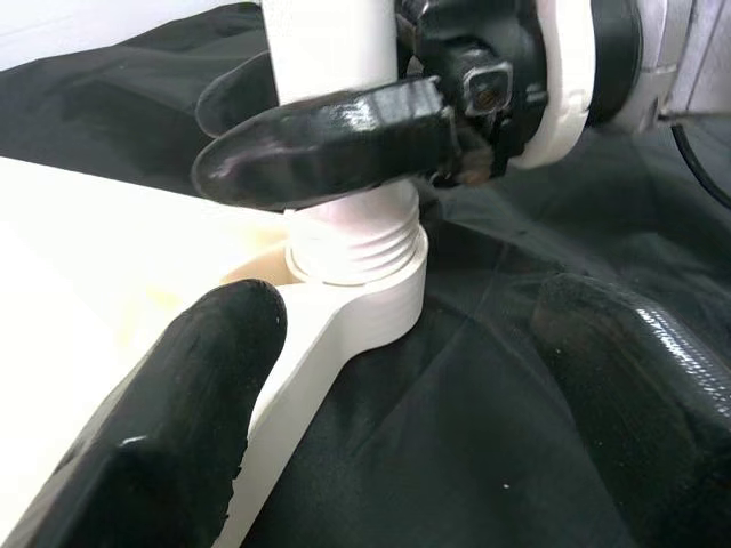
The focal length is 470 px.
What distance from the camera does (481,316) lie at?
191mm

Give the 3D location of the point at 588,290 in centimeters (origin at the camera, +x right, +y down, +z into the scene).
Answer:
(3.7, 0.3, 8.1)

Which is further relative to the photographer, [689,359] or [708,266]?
[708,266]

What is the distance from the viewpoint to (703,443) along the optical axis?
5.6cm

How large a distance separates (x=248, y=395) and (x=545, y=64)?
10.2cm

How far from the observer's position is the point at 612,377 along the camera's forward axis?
72 millimetres

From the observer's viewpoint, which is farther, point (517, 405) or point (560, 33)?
point (517, 405)

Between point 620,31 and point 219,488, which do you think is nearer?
point 219,488

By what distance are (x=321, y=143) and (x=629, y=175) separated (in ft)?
0.705

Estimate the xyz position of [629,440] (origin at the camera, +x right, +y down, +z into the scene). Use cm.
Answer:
(3.7, 2.4, 6.8)

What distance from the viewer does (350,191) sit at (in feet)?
0.349

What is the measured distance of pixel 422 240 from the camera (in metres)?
0.171

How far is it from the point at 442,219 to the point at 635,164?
0.113 meters

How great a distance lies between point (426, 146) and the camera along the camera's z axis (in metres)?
0.105

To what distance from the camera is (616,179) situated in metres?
0.249

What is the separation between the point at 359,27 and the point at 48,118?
352 mm

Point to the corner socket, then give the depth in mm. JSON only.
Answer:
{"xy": [366, 301], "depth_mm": 162}

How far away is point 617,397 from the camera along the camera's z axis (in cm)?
7.1
